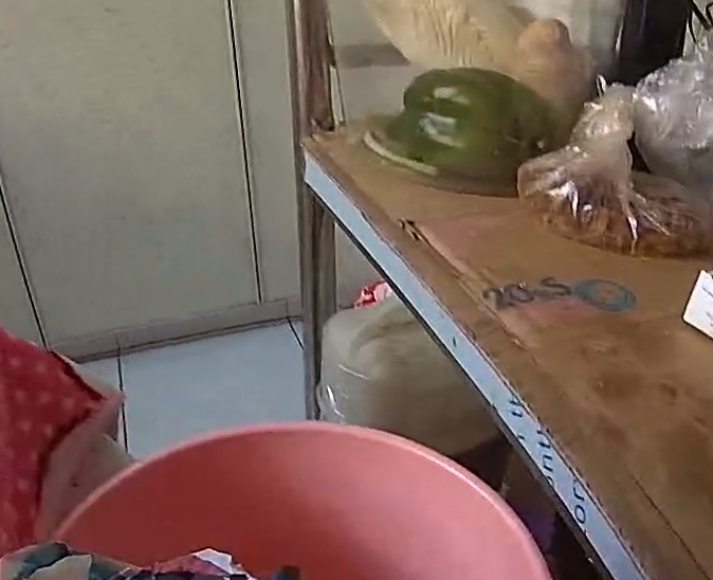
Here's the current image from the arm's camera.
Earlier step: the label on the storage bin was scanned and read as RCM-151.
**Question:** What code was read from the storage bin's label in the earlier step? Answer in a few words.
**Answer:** RCM-151

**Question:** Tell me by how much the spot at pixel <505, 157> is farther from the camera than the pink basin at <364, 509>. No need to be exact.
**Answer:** 9 centimetres

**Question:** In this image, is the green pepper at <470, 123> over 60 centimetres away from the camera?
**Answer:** no

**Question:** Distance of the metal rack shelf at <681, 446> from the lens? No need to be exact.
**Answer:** 21 centimetres

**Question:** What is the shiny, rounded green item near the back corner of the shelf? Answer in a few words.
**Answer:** A green pepper

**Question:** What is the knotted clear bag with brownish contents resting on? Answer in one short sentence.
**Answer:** The bag is resting on the brown cardboard covering the shelf.

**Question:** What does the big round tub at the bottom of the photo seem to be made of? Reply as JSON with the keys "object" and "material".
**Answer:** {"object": "tub", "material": "plastic"}

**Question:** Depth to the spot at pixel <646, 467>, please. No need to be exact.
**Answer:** 21 centimetres

